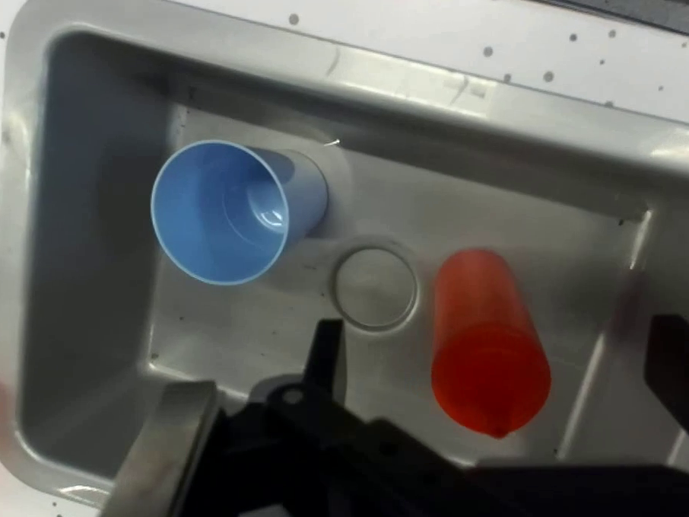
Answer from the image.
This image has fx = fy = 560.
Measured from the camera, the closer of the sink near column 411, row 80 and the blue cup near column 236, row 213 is the sink.
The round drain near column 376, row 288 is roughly 3.9cm across.
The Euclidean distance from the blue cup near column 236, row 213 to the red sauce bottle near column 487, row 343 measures 12.5cm.
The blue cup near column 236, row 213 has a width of 5.8cm.
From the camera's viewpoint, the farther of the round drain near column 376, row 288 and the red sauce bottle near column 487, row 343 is the round drain.
